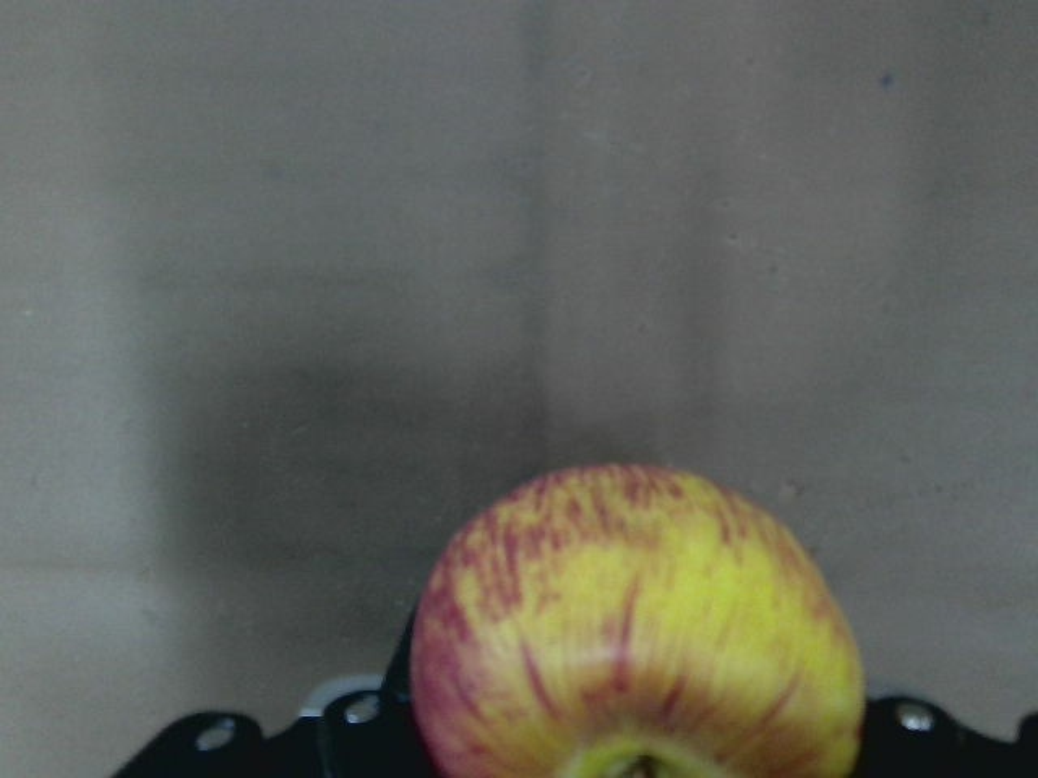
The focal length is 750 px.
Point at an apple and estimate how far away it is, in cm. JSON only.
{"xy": [621, 623], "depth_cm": 9.5}
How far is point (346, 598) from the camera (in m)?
0.162
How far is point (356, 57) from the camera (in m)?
0.141
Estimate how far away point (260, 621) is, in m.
0.165
